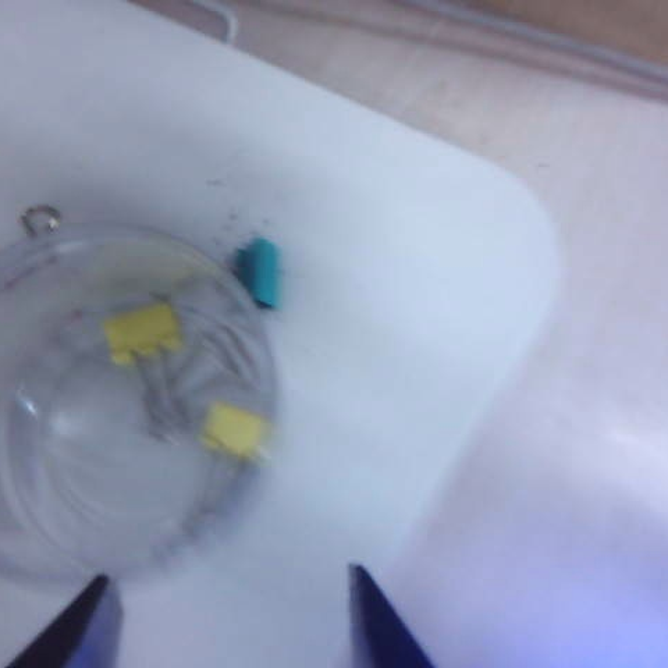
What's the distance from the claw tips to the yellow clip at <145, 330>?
15.1 centimetres
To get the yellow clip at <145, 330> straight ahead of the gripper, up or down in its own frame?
down
